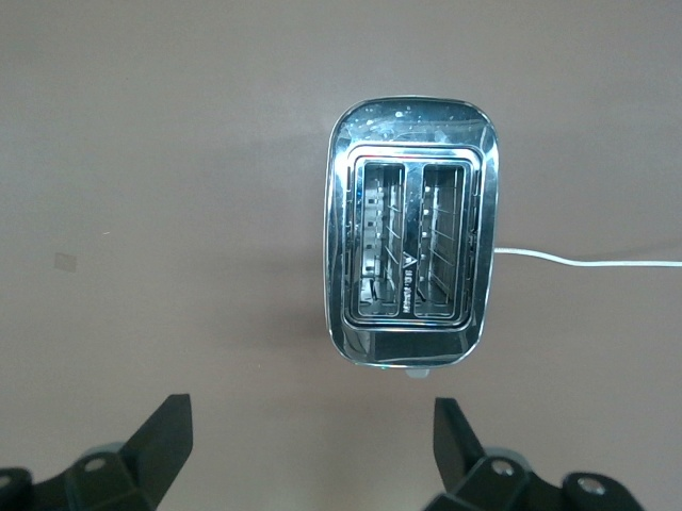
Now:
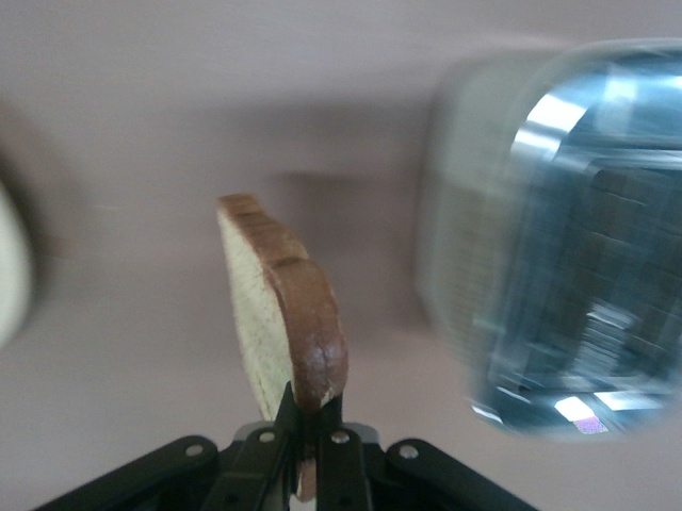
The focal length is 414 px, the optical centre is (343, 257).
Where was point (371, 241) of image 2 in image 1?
[289, 257]
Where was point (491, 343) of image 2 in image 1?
[327, 285]
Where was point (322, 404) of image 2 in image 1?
on the gripper
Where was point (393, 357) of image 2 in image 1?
[316, 359]
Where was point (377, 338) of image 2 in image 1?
[301, 341]
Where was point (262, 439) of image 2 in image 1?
on the gripper
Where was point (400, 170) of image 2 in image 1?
[306, 204]
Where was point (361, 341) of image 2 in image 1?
[288, 344]
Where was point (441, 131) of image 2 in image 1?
hidden
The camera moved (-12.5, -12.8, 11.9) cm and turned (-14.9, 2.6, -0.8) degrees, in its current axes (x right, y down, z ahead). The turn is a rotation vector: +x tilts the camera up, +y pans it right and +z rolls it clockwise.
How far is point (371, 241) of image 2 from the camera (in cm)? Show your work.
Same point in image 1: (289, 257)
Lens distortion: small
Without the rotation = (289, 257) rotated by (14.9, -2.6, 0.8) degrees = (268, 145)
Disparity in x = 268 − 371 = -103 px
Pixels from centre = 268 − 343 = -75 px
Depth = (focal length × move right − pixels from centre × move ahead) ÷ disparity = (414 × (-12.5) − (-75) × 11.9) ÷ (-103) = (-5175 − (-892.5)) ÷ (-103) = -4282.5 ÷ (-103) = 41.6 cm
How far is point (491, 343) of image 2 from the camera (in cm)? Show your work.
Same point in image 1: (327, 285)
Lens distortion: small
Without the rotation = (327, 285) rotated by (14.9, -2.6, 0.8) degrees = (308, 176)
Disparity in x = 308 − 491 = -183 px
Pixels from centre = 308 − 343 = -35 px
Depth = (focal length × move right − pixels from centre × move ahead) ÷ disparity = (414 × (-12.5) − (-35) × 11.9) ÷ (-183) = (-5175 − (-416.5)) ÷ (-183) = -4758.5 ÷ (-183) = 26.0 cm
